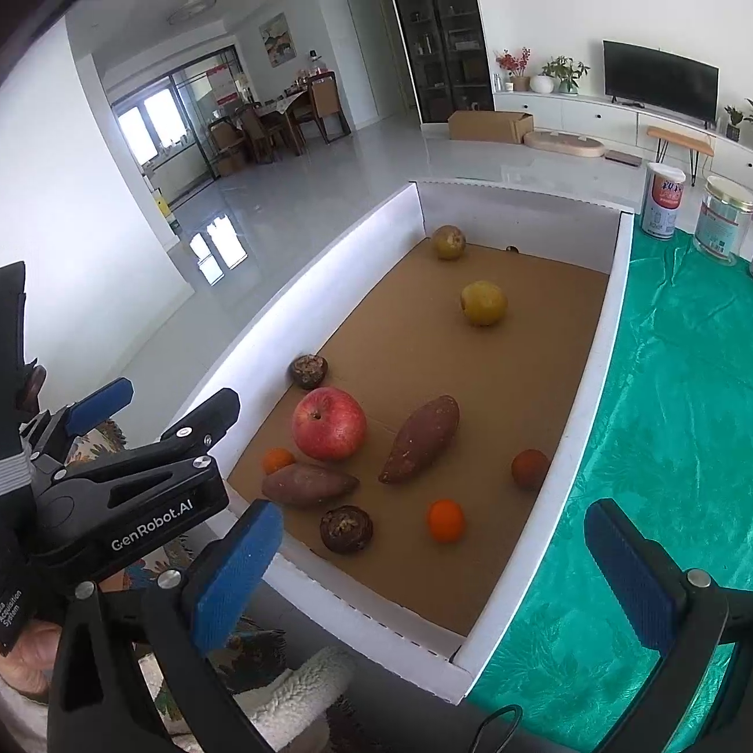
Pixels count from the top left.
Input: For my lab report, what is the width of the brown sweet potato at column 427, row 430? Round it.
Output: 4cm
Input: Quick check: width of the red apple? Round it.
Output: 6cm
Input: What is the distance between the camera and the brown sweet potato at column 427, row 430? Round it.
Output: 30cm
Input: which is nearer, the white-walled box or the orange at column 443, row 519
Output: The orange
